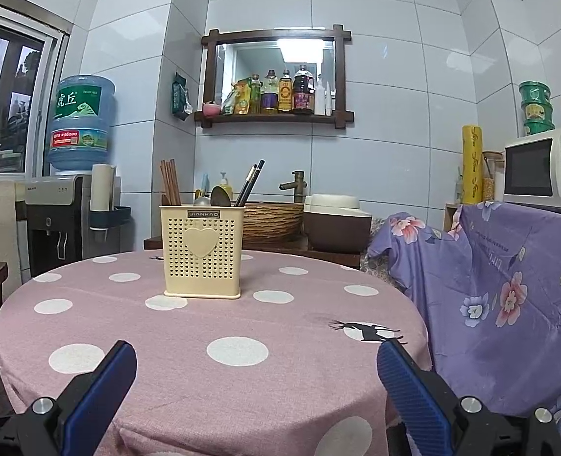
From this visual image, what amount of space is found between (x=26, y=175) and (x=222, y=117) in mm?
946

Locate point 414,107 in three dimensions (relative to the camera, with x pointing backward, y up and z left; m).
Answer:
(-1.311, 0.609, -0.672)

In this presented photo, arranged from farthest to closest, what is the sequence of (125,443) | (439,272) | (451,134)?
(451,134)
(439,272)
(125,443)

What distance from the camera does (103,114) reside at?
3.206 feet

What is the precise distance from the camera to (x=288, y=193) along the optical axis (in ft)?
4.717

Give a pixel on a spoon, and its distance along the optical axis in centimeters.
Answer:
[221,195], 52.1 centimeters

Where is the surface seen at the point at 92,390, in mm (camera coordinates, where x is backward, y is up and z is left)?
(-66, -47, 54)

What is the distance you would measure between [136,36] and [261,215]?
3.318ft

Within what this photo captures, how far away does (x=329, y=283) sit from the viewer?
625 millimetres

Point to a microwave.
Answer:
(545, 169)

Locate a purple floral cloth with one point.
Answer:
(525, 292)

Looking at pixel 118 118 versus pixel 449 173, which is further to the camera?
pixel 449 173

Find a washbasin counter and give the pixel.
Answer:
[289,250]

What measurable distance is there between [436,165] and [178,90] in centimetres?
124.6

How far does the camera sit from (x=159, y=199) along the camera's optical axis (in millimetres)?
1164

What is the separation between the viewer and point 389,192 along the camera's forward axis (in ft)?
4.516

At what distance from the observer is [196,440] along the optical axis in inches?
7.02

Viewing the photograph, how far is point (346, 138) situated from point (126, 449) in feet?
4.664

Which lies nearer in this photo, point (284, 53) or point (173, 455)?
point (173, 455)

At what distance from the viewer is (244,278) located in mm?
623

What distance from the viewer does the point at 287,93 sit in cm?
130.9
